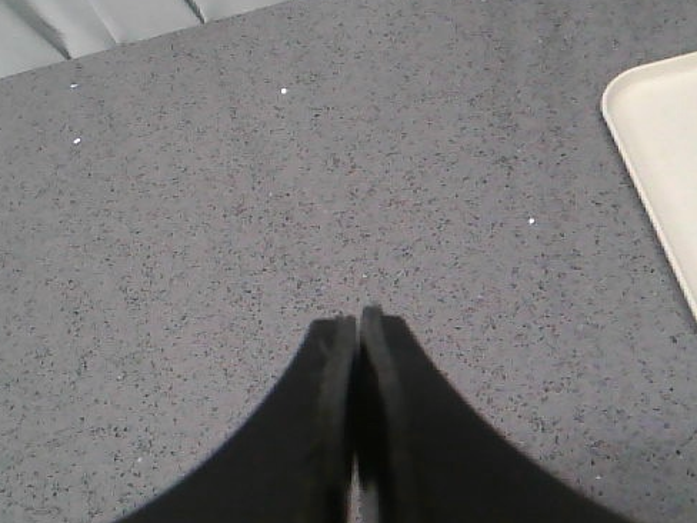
Input: How far is pixel column 186, row 336 from me, looking through this camera?
Output: roughly 46.8cm
Input: Is the camera more than 90cm away from pixel column 359, row 120?
Output: no
Input: Now determine: pixel column 242, row 252 or pixel column 574, row 386, which is farther from the camera?
Output: pixel column 242, row 252
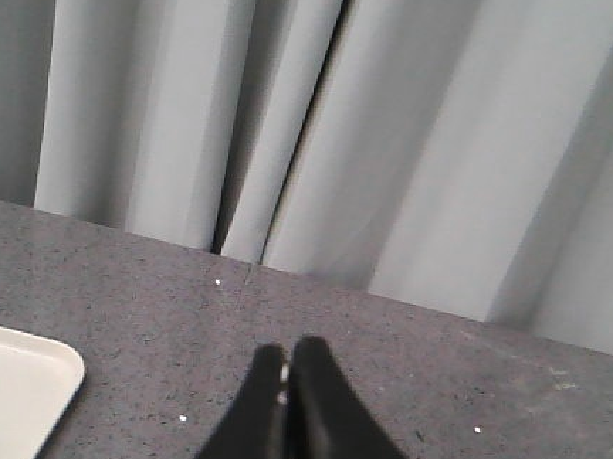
Input: How far is pixel column 368, row 391 from me, looking through this camera?
Output: roughly 57.6cm
Input: Is the camera more than 30cm away from pixel column 504, row 40?
Output: yes
Input: Now determine: pixel column 0, row 439 or pixel column 372, row 92, which is farther from the camera?
Output: pixel column 372, row 92
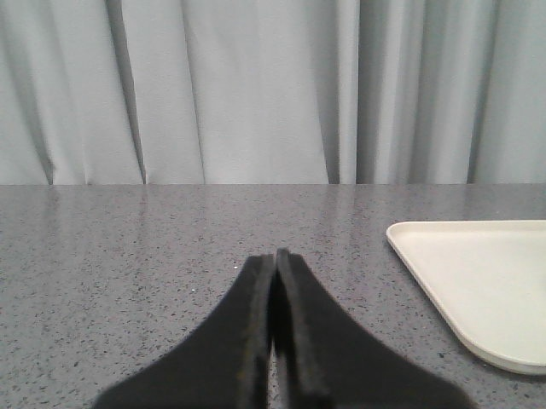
Input: How far is pixel column 287, row 391 from me, looking through this camera?
Output: roughly 7.8cm
Input: Is the camera more than 20cm away from pixel column 479, row 338?
Output: yes
Input: Now determine: pixel column 498, row 279 or pixel column 235, row 312, which is farther from the camera?
Output: pixel column 498, row 279
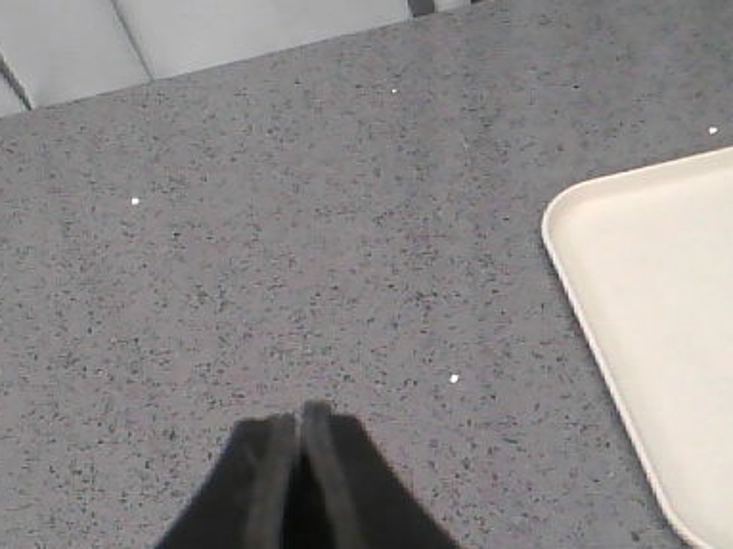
Input: How far is pixel column 676, row 247 from me, looking through this camera?
Output: roughly 49.4cm
Input: Is the camera more than 70cm away from pixel column 575, row 117?
Output: no
Input: Now determine: pixel column 431, row 14 or pixel column 351, row 316, which is farther from the camera?
Output: pixel column 431, row 14
